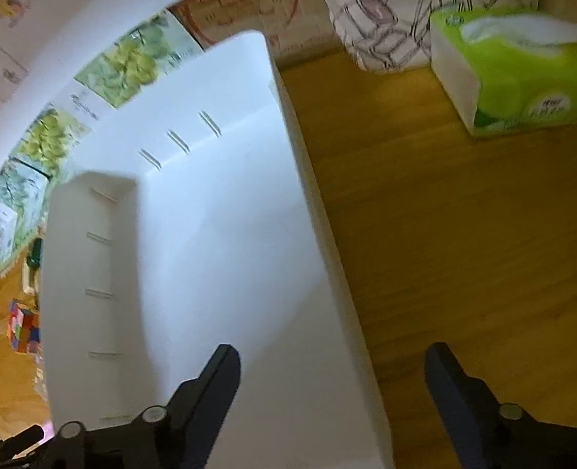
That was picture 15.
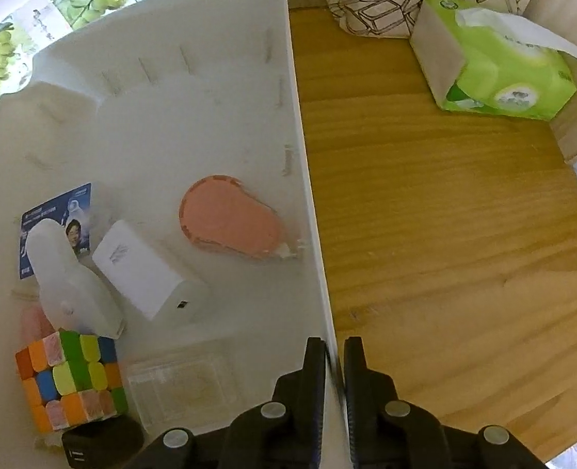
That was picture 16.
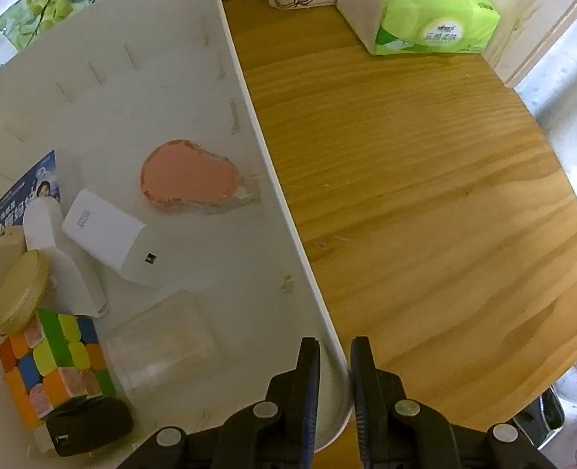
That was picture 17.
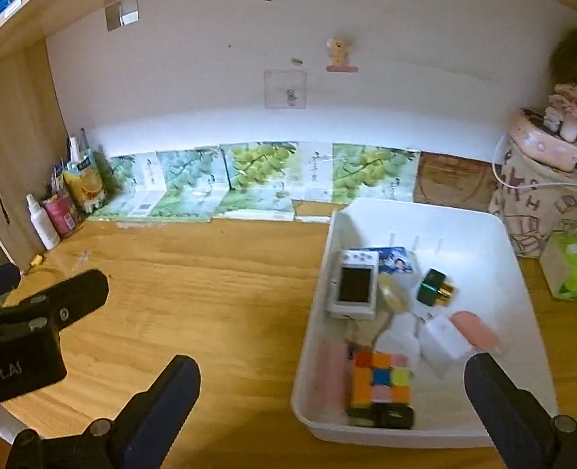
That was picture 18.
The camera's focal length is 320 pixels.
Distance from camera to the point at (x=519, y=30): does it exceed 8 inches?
Yes
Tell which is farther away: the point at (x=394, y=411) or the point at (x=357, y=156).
The point at (x=357, y=156)
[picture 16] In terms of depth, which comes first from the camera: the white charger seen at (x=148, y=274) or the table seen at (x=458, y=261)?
The white charger
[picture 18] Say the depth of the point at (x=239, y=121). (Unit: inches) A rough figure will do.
Approx. 22 inches
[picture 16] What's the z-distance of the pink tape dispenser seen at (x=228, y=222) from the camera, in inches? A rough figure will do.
Approx. 8 inches
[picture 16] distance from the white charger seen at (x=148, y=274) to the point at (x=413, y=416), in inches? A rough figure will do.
Approx. 5 inches
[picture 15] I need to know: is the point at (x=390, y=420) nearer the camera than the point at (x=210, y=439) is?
No
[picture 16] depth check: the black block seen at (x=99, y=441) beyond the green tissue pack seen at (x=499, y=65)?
No
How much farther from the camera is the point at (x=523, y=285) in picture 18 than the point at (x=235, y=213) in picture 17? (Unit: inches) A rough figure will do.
3 inches
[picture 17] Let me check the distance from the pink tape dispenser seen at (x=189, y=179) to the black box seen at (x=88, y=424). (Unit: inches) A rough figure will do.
Approx. 6 inches
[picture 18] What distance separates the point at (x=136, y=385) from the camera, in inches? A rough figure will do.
Approx. 13 inches
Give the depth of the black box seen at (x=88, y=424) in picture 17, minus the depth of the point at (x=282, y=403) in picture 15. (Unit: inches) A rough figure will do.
-3 inches
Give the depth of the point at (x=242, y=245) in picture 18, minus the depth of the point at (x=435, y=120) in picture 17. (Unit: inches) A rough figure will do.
11 inches
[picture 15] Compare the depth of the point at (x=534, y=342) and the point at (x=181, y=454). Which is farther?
The point at (x=534, y=342)
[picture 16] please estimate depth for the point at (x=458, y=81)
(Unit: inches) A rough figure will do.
Approx. 8 inches
